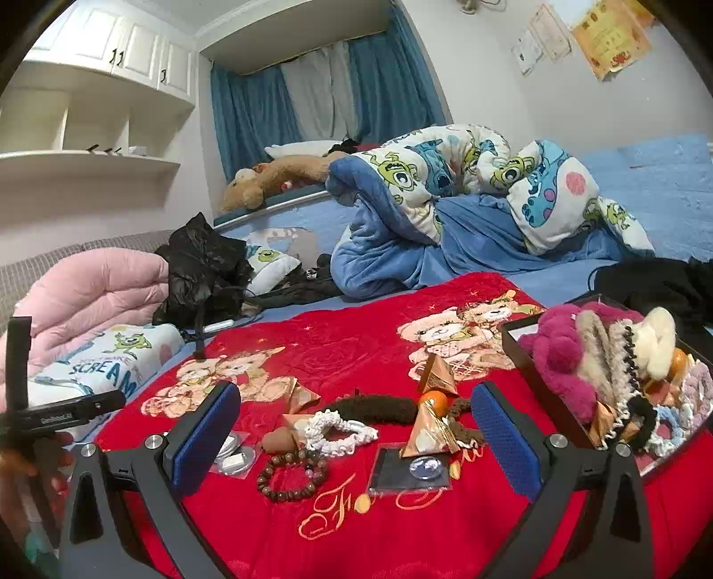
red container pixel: Not in frame
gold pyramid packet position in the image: [428, 434]
